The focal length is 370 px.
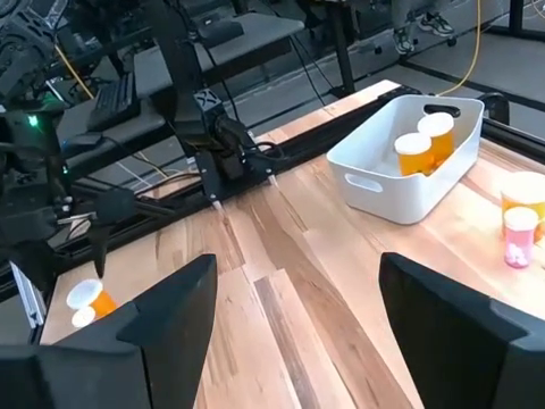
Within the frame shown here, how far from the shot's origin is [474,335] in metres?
0.065

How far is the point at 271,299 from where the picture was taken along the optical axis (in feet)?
1.463

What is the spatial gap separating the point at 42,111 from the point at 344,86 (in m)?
2.723

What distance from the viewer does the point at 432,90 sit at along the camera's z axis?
255.7 cm

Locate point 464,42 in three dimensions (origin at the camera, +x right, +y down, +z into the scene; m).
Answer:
(1.591, -1.338, 3.038)

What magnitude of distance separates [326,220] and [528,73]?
2.540 meters

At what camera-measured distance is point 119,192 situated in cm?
40.6

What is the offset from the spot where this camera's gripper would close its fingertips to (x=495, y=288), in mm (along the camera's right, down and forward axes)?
(214, 65, 258)

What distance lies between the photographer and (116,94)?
115.2 centimetres

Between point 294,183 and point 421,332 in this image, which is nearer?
point 421,332

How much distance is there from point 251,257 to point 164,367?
454 millimetres

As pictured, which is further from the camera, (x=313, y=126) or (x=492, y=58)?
(x=492, y=58)

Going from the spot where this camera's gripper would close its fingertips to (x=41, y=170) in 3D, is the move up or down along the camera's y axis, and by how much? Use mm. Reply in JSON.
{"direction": "up", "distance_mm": 52}

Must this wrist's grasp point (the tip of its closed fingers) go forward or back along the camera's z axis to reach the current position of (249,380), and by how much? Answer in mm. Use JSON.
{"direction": "forward", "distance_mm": 263}

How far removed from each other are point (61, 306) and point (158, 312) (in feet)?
1.965

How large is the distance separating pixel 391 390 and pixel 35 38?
0.470m

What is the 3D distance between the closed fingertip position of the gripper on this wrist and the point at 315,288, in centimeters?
34.1

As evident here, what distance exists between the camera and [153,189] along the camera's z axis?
2.535 ft

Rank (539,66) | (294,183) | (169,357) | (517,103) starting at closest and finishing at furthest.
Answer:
(169,357)
(294,183)
(517,103)
(539,66)

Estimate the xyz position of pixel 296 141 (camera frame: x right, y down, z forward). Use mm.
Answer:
(47, -121, 710)

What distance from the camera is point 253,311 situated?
17.27 inches

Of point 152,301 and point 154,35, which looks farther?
point 154,35

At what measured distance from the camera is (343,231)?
1.644 ft

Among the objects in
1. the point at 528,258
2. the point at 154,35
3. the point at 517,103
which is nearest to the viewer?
the point at 528,258

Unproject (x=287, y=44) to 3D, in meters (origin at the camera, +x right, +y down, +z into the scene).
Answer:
(0.040, -0.416, 0.958)

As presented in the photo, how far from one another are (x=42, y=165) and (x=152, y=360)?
37.6 cm

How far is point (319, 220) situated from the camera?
533 millimetres
